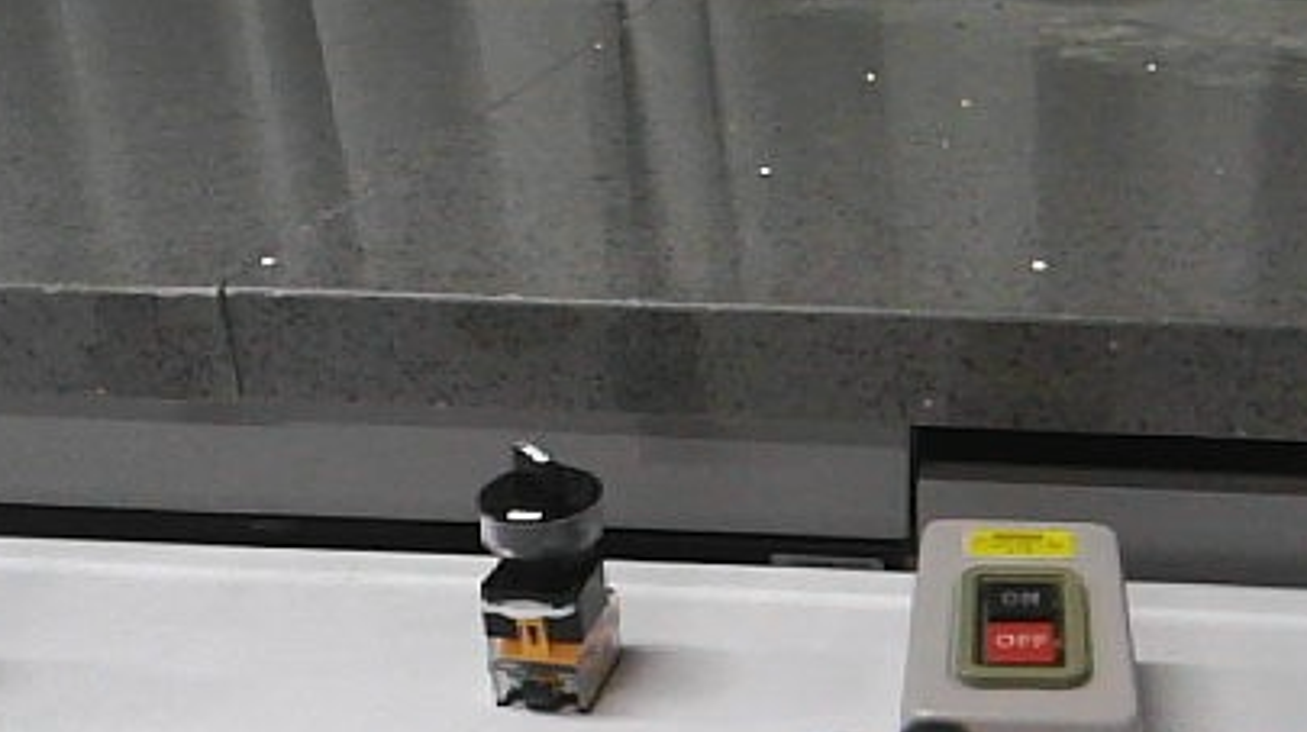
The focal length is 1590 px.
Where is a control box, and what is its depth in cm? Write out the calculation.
Position in the image: (1018, 652)
Edge pixels: (905, 699), (1137, 699)
Size in the image = 1137 - 905 = 232 px
Actual size ≈ 5.5 cm
Depth = focal length * actual size / size in the image = 1590 * 5.5 / 232 = 37.7 cm
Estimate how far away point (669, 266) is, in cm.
53.4
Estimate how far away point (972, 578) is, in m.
0.427
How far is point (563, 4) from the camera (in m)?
1.015
